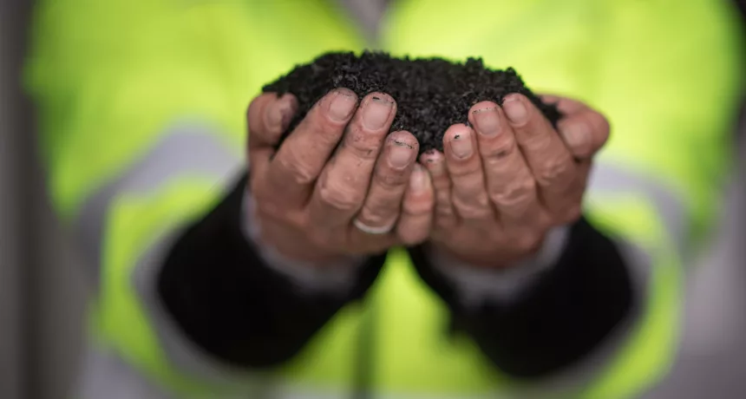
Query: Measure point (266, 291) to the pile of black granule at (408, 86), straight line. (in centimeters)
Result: 16.9 cm.
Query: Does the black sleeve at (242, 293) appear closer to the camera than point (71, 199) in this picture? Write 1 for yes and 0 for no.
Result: 1
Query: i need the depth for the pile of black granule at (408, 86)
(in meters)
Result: 0.440 m.
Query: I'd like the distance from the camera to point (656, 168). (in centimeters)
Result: 60.8 cm.
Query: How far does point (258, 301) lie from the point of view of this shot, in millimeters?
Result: 531 mm.
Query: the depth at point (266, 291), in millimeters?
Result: 522 mm.
